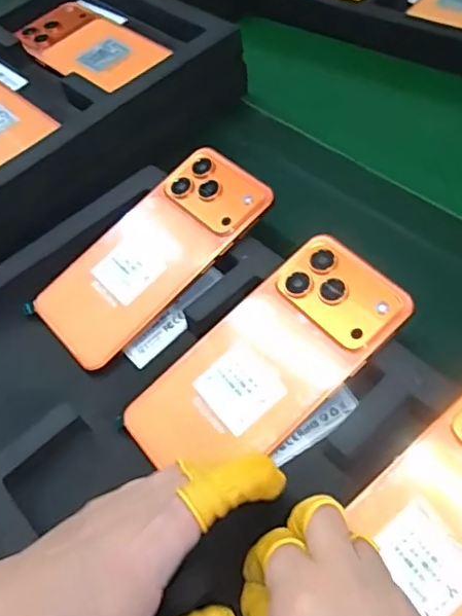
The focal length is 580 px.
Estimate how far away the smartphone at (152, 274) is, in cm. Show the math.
Opposite edges: (62, 345), (245, 172)
Physical size across the line of sight ≈ 16.7 cm
Size in the image = sqrt((245 - 62)^2 + (345 - 172)^2) = 252 px
Distance = focal length * physical size / size in the image = 580 * 16.7 / 252 = 38.4 cm
